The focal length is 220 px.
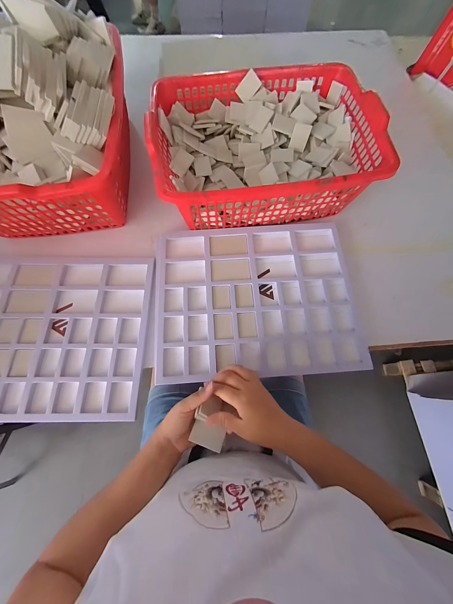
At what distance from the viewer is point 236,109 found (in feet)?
1.823

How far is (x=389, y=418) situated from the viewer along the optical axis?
1.118m

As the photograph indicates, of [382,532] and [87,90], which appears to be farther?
[87,90]

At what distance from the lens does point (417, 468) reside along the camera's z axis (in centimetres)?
101.6

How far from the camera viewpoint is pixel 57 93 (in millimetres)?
418

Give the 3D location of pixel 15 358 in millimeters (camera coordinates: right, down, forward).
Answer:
(-431, 116, 452)

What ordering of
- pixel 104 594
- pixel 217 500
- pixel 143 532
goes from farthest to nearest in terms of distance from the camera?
pixel 217 500
pixel 143 532
pixel 104 594

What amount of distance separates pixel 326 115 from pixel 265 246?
38.7cm

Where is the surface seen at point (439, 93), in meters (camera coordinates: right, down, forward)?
(0.801, -0.785, 0.831)

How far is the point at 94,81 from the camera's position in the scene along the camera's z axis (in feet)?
1.559

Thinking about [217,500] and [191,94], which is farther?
[191,94]

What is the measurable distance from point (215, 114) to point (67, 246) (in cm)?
54.7

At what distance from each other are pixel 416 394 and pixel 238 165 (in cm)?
122.9

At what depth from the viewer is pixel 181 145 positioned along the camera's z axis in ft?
1.714

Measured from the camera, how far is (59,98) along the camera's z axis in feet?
1.373

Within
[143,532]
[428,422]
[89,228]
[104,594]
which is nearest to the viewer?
[104,594]

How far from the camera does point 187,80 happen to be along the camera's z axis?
520 mm

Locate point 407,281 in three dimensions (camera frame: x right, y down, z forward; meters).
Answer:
(0.709, -0.081, 0.867)

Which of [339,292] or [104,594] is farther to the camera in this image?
[339,292]

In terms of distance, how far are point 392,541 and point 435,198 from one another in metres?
0.908

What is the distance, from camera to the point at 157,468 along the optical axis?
0.329 meters

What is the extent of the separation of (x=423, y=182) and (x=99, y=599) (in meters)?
1.151

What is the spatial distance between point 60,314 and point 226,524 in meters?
0.498
